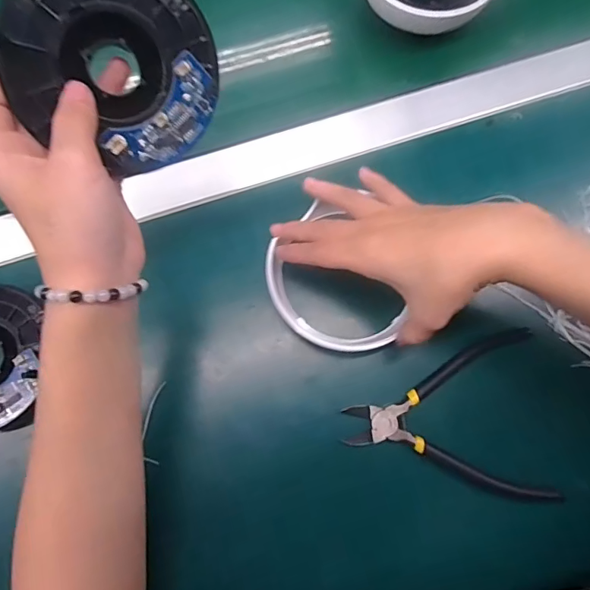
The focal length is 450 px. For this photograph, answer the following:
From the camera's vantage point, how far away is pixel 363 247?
28.0cm

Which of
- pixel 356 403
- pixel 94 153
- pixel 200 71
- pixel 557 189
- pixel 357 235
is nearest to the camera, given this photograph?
pixel 94 153

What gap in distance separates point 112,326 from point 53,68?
129 mm

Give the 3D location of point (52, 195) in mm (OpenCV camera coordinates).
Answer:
(-106, -44, 196)

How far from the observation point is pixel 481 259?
245 millimetres

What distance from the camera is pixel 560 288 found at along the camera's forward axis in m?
0.239

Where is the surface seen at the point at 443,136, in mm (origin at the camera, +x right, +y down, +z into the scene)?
(124, -132, 372)

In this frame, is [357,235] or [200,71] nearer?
[200,71]

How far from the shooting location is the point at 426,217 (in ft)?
0.872

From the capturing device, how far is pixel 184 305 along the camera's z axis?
34.8 centimetres

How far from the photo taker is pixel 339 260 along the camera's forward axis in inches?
11.37

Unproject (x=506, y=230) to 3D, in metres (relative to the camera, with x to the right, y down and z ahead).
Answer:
(0.112, -0.034, 0.239)

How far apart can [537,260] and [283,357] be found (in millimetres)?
182

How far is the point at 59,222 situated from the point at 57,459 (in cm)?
12.1

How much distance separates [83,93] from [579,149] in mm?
376

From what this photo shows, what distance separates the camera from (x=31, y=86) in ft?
0.699

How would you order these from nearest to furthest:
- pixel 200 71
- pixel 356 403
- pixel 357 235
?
pixel 200 71 < pixel 357 235 < pixel 356 403

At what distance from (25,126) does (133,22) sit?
0.075 m

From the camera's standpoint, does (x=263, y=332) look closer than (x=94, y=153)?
No

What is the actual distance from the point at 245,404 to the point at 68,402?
0.438 ft

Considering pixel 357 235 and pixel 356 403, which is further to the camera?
pixel 356 403

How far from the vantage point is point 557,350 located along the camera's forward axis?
37.6 centimetres

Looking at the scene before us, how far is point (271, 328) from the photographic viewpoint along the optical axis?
0.344 m
